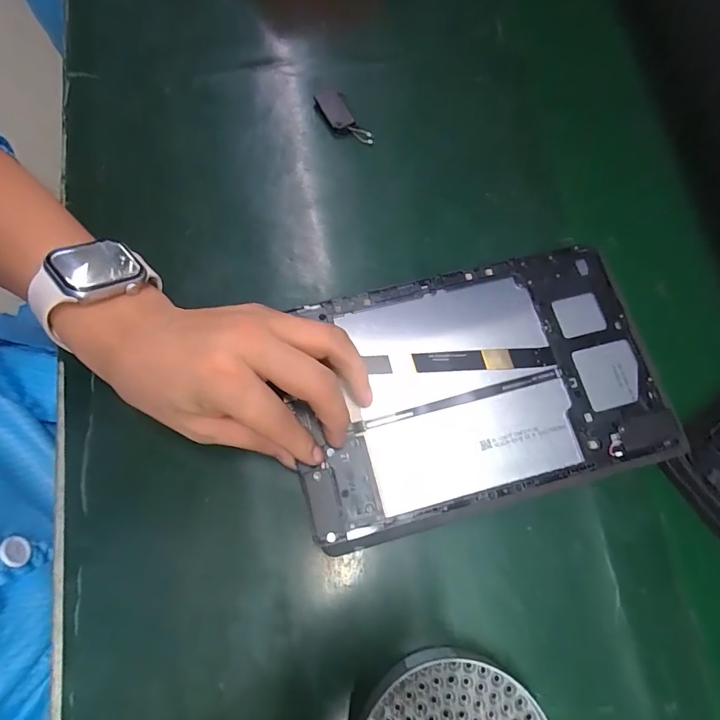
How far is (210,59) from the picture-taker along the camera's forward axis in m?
0.38

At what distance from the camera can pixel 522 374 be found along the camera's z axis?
282mm

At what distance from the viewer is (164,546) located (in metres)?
0.27

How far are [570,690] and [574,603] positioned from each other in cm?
4.9

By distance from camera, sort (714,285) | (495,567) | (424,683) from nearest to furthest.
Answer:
(424,683) → (495,567) → (714,285)

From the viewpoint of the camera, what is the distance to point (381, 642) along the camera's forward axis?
26.5cm

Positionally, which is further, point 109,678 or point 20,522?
point 20,522

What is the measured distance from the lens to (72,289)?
0.751 ft

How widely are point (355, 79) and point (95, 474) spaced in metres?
0.38

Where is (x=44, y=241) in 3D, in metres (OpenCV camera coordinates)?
(-0.190, -0.071, 0.256)

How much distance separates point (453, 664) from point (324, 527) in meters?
0.11

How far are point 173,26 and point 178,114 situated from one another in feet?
0.34

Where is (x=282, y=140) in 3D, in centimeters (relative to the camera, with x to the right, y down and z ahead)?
(-6.4, -18.1, 35.7)

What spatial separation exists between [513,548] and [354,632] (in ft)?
0.39

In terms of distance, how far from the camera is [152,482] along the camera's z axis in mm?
278

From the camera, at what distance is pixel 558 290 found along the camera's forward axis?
0.30 m

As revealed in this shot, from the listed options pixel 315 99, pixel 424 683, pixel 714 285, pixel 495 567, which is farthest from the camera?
pixel 714 285

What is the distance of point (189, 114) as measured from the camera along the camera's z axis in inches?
14.05

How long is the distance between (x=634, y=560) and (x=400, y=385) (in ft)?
0.64

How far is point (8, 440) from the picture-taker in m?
0.30

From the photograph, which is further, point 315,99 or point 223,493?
point 315,99

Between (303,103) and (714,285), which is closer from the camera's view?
(303,103)

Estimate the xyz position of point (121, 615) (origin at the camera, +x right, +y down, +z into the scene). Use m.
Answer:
(-0.146, 0.157, 0.254)
